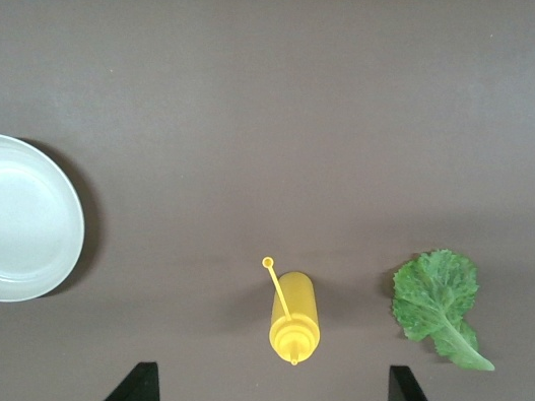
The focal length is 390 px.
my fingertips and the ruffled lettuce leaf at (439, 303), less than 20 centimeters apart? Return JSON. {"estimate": false}
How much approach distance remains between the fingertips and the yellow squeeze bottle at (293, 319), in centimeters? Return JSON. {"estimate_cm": 20.1}
